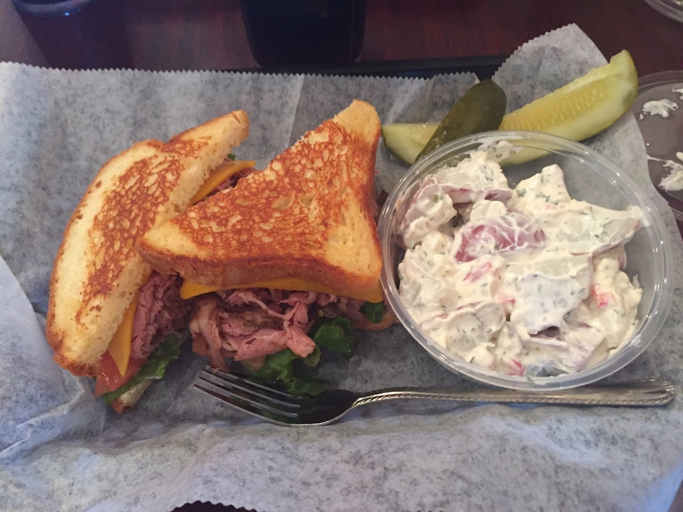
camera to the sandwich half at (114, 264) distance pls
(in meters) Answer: ~0.245 meters
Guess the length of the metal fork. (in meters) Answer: ~0.183 meters
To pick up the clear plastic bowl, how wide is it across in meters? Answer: ~0.114 meters
